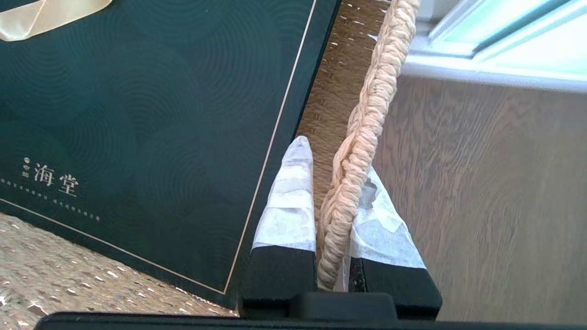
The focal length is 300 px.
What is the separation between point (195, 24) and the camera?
0.574 ft

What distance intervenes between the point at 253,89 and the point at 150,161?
3.51 inches

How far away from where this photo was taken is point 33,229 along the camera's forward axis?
0.224 metres

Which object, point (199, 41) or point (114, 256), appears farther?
point (114, 256)

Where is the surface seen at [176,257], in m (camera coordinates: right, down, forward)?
(-0.085, 0.065, 0.207)

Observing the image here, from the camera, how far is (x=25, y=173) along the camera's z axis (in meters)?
0.218

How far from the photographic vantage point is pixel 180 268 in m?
0.207

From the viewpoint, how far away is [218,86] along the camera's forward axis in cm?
17.9

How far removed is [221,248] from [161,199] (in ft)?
0.176

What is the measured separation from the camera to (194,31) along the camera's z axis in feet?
0.576

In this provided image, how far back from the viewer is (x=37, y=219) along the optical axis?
0.740 ft

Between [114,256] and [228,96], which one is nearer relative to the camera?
[228,96]

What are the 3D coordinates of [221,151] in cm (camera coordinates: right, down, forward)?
(-4.8, -0.9, 18.9)

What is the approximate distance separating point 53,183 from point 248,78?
171 mm

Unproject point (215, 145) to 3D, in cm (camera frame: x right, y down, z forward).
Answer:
(-5.2, -1.3, 18.9)

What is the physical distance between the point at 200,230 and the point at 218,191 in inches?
1.25

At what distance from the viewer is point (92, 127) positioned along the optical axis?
0.202 metres

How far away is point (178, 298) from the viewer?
0.203 meters

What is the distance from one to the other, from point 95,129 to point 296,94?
0.144 m

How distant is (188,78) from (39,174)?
14.2 centimetres

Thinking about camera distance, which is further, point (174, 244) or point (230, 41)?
point (174, 244)
